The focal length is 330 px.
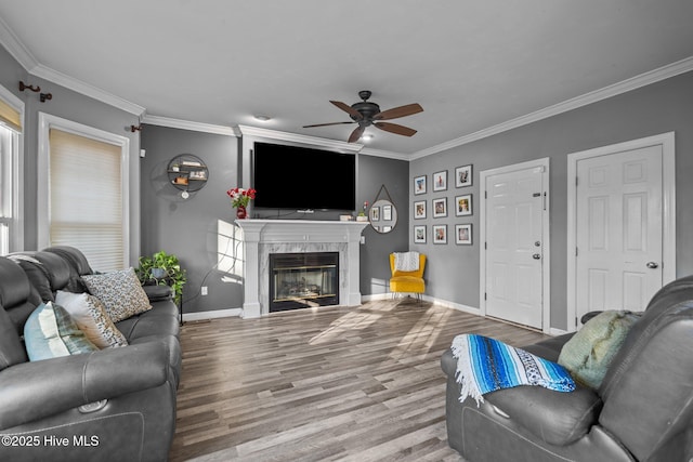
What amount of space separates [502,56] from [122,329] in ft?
11.9

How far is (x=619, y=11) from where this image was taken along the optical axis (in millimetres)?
2146

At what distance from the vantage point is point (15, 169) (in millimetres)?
2594

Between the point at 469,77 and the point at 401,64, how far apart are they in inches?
28.6

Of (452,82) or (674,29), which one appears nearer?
(674,29)

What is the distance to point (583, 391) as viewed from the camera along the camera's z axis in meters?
1.23

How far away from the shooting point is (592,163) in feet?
11.6

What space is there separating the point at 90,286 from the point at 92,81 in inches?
81.2

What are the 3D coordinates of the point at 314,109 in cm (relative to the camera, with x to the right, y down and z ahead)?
(-38, -144, 391)

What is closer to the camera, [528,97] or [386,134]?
[528,97]

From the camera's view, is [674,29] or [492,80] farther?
[492,80]

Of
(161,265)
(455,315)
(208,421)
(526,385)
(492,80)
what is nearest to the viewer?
(526,385)

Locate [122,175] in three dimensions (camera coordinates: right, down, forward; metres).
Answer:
(-2.53, -0.62, 3.72)

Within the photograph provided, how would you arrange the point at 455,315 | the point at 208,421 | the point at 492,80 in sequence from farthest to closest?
the point at 455,315 → the point at 492,80 → the point at 208,421

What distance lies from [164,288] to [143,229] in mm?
1321

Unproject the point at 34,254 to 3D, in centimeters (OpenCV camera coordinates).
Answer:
(-201, 15, 212)

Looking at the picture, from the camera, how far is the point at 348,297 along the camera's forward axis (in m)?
5.31

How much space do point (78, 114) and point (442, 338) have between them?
4.44m

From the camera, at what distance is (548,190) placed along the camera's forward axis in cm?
393

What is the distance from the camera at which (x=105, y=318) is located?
1.84m

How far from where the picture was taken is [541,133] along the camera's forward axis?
13.1 feet

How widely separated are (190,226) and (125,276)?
68.0 inches

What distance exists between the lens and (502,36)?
8.03 feet
